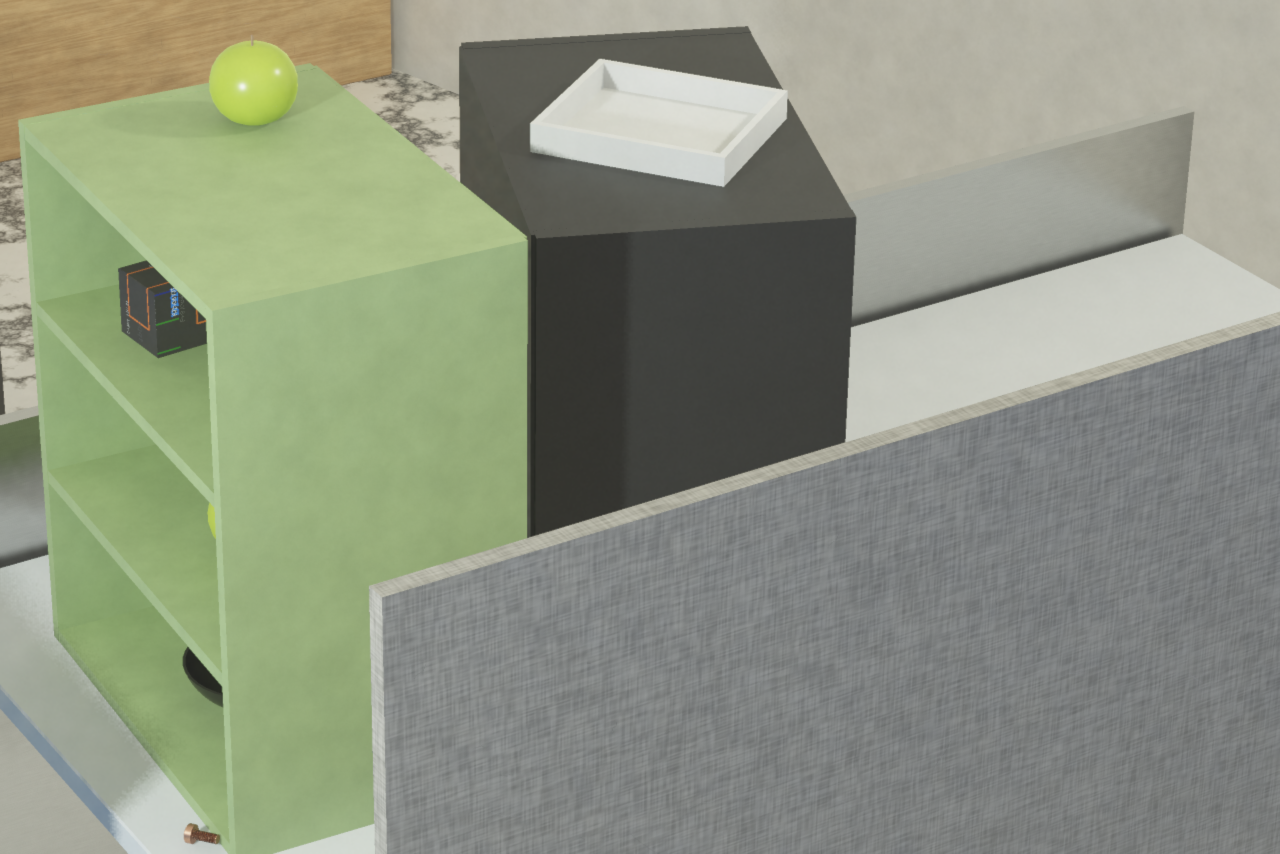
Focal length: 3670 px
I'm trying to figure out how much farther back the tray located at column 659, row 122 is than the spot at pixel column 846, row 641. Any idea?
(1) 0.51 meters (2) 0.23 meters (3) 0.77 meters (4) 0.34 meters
(1)
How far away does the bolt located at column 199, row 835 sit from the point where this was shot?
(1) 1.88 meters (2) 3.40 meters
(2)
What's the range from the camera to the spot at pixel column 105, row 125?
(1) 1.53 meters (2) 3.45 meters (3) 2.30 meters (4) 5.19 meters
(2)
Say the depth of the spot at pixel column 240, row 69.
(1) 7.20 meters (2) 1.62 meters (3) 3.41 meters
(3)
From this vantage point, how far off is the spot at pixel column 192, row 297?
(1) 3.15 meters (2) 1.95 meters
(1)
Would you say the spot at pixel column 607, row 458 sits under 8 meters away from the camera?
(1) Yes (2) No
(1)
